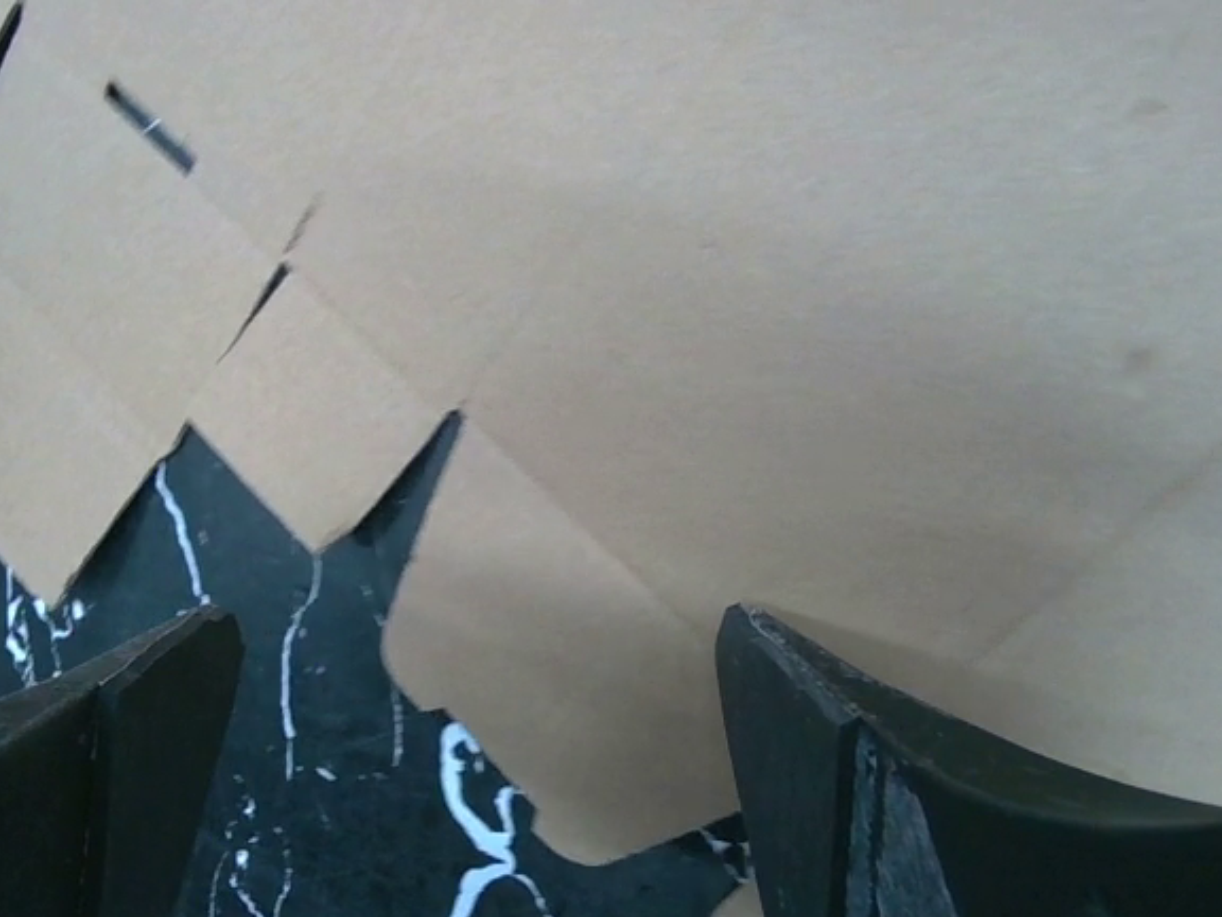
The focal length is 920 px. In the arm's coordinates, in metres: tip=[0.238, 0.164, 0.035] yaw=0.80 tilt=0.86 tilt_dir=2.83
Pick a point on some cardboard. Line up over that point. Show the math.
Cardboard: at (896, 296)
Spot straight below the gripper: (536, 599)
Error right in the picture ≈ 0.061 m
Error up in the picture ≈ 0.052 m
Picture right, in the arm's axes = (cos(yaw), sin(yaw)) = (cos(0.80), sin(0.80)) = (0.697, 0.717)
Picture up, in the arm's axes = (-sin(yaw), cos(yaw)) = (-0.717, 0.697)
Move = error right * picture right + error up * picture up = 0.061 * (0.697, 0.717) + 0.052 * (-0.717, 0.697) = (0.005, 0.080) m
Target = tip + move = (0.238, 0.164) + (0.005, 0.080) = (0.243, 0.244) m
Length of the move = sqrt(0.005^2 + 0.080^2) = 0.080 m
Already lined up (within 0.02 m)? 0.080 >= 0.02, so no
